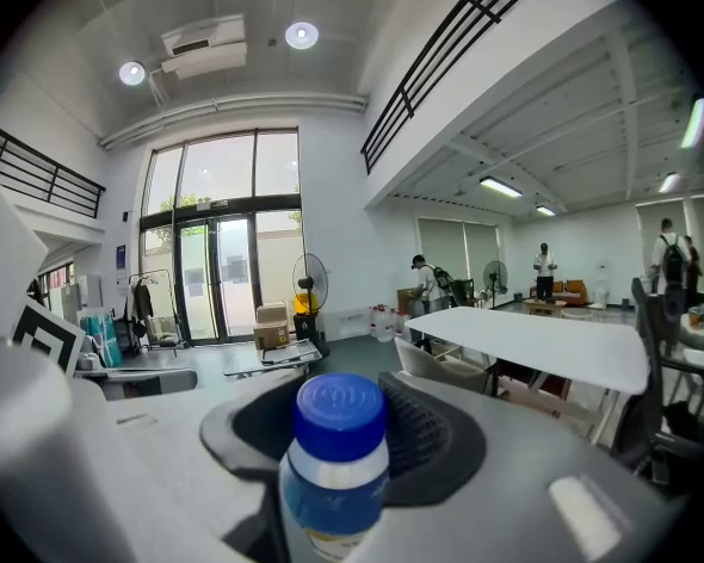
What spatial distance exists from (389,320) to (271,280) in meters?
2.31

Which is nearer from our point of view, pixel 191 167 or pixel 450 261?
pixel 191 167

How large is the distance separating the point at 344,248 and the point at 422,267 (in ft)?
4.98

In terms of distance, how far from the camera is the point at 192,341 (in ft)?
9.10

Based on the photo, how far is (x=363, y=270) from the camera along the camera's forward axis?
3.50 m

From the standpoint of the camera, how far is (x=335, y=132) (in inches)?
134.12

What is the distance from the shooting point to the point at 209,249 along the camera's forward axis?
9.580 ft

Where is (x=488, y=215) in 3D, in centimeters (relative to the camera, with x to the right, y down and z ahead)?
(435.1, -209.6, 485.2)

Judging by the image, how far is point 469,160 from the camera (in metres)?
2.23

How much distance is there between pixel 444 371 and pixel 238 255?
12.026 feet

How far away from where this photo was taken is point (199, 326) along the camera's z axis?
2852 mm

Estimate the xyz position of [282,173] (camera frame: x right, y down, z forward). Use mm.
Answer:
(-1447, -2293, 3330)

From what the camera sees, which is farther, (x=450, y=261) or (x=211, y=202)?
(x=450, y=261)

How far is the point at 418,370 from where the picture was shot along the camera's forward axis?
2.388 ft

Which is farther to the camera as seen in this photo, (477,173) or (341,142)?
(341,142)

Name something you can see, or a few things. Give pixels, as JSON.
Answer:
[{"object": "bottle", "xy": [335, 468]}]

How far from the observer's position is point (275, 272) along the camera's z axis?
333.1 cm

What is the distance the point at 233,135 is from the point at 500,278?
7.70 metres
